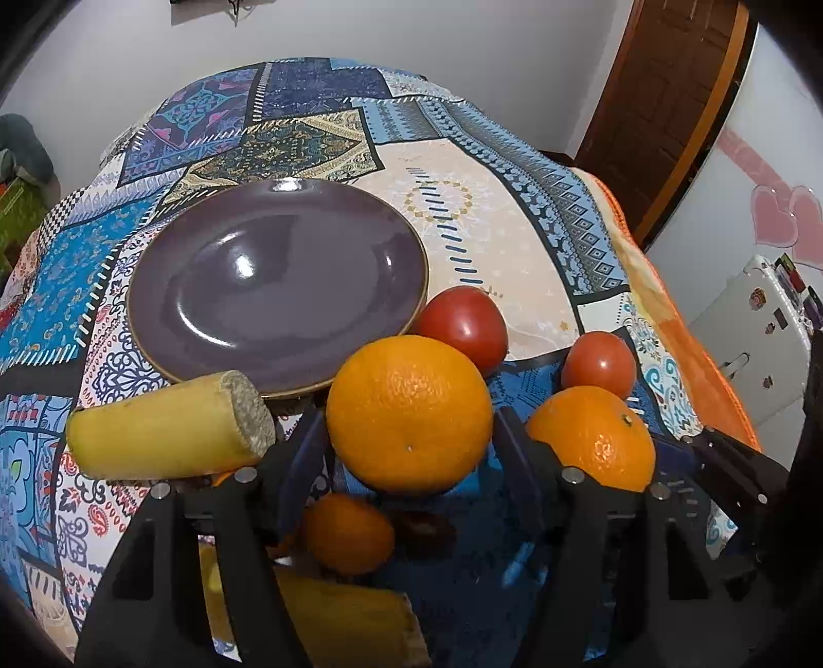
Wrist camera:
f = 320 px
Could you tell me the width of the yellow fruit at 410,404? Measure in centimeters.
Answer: 5.9
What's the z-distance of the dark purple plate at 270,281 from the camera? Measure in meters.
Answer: 0.180
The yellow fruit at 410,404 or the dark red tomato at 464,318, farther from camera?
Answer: dark red tomato
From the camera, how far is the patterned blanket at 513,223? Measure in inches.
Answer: 8.8
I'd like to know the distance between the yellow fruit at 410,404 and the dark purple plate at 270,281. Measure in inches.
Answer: 5.1
